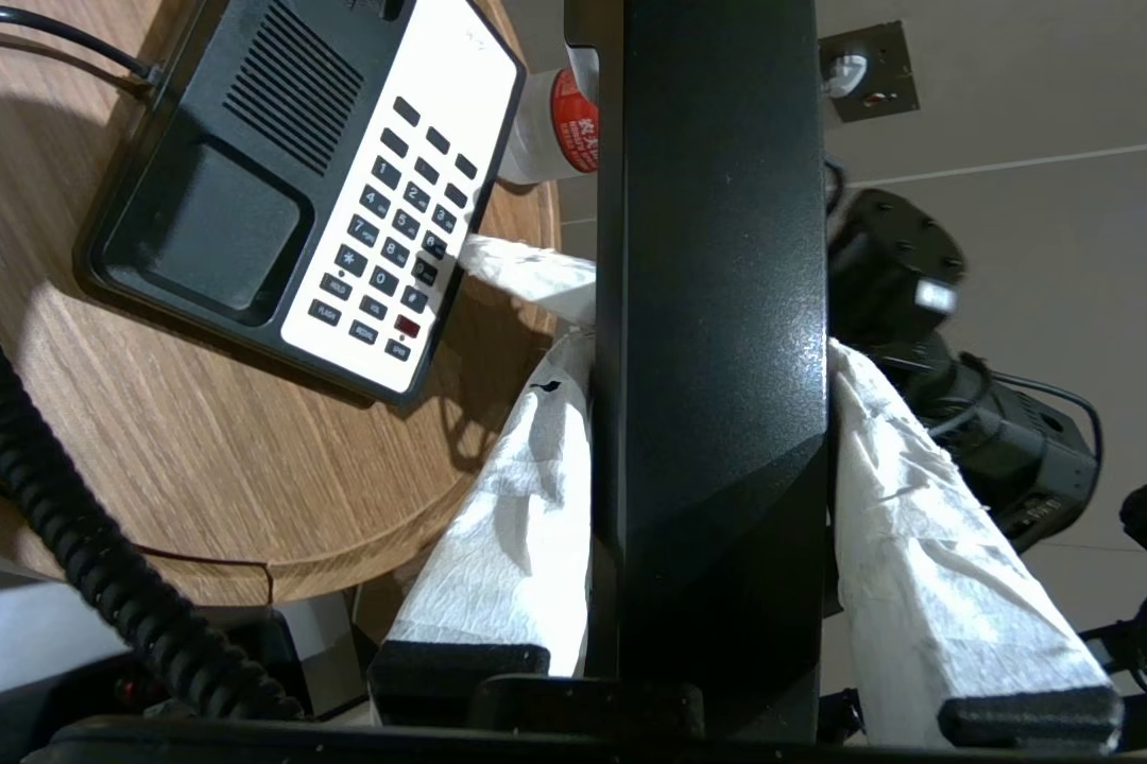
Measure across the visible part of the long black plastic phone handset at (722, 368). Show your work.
True size: about 3.3 cm
Opposite edges: (595, 376), (824, 363)
Apparent size = sqrt((824 - 595)^2 + (376 - 363)^2) = 229 px
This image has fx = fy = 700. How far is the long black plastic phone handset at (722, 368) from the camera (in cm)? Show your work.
Depth = focal length * true size / apparent size = 700 * 3.3 / 229 = 10.1 cm
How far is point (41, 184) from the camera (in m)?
0.236
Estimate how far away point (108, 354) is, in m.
0.255
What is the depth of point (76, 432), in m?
0.250
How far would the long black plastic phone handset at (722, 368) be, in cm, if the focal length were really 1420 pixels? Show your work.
Depth = focal length * true size / apparent size = 1420 * 3.3 / 229 = 20.5 cm
